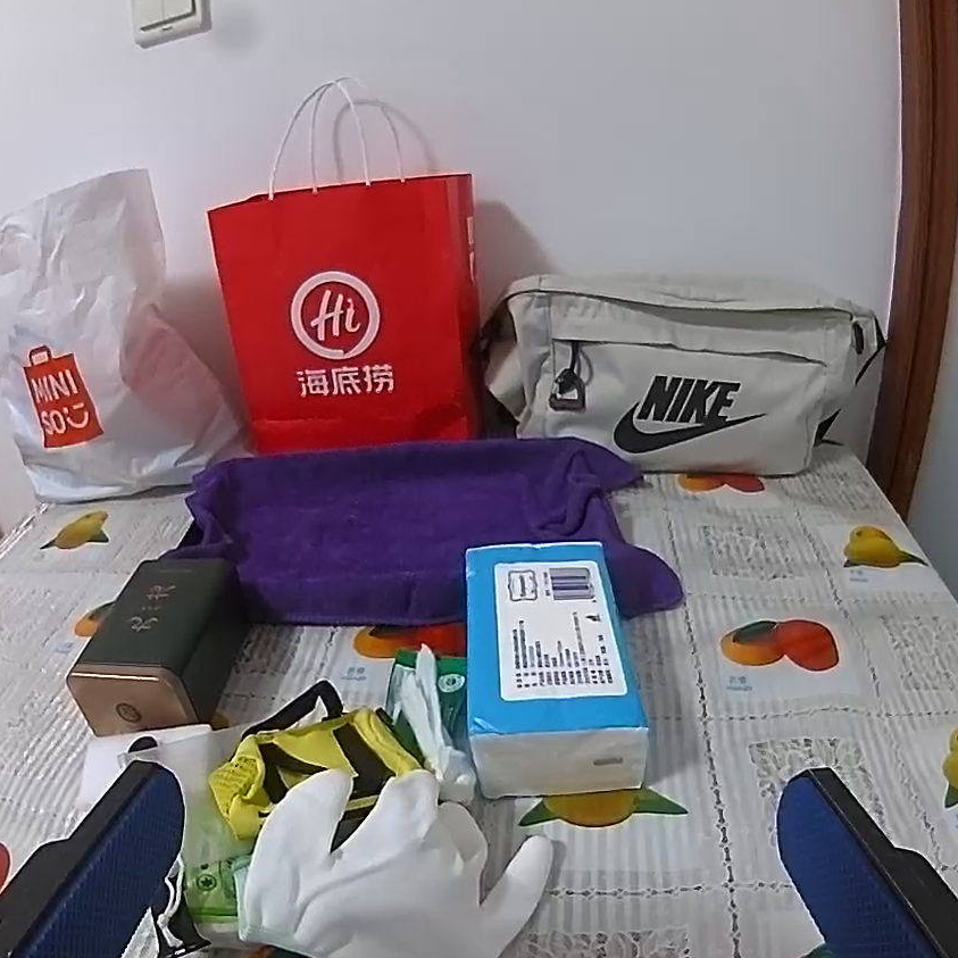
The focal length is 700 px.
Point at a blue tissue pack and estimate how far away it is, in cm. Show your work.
Pixel: (552, 685)
Edges: (467, 671), (632, 665)
Size in pixels = √((632 − 467)² + (671 − 665)²) = 165 px
True size ≈ 8.7 cm
Distance from the camera = focal length × true size / size in pixels = 700 × 8.7 / 165 = 36.9 cm
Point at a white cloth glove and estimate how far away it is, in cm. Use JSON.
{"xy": [388, 906], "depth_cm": 27.1}
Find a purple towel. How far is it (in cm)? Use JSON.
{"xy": [363, 536], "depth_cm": 57.5}
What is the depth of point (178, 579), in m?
0.439
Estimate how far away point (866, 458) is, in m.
0.785
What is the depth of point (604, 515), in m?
0.532
